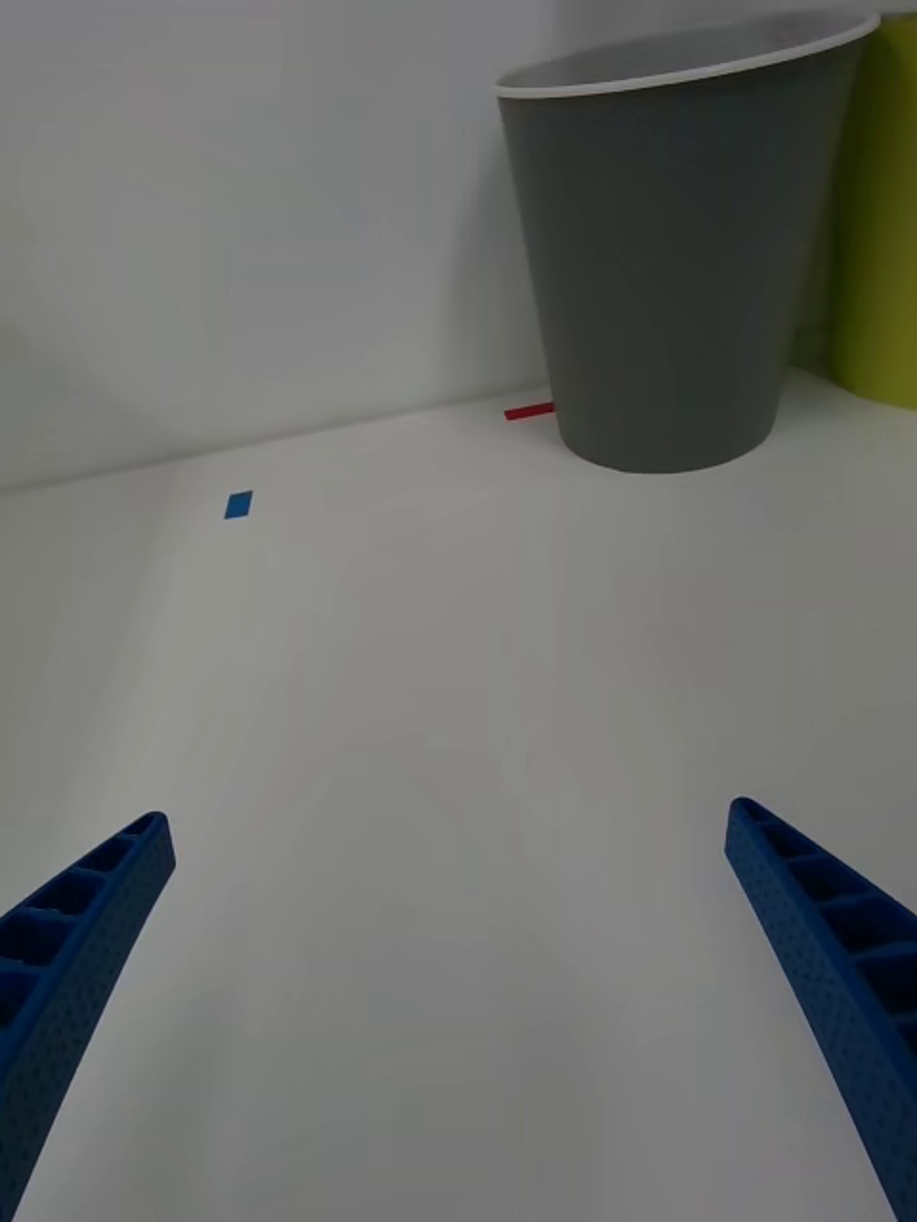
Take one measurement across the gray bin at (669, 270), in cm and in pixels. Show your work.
Physical size ≈ 27.2 cm
Opposite edges: (682, 32), (758, 446)
Size in the image = √((758 - 682)² + (446 - 32)²) = 421 px
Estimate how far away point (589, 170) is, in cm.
38.3
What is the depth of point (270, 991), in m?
0.28
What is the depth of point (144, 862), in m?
0.15
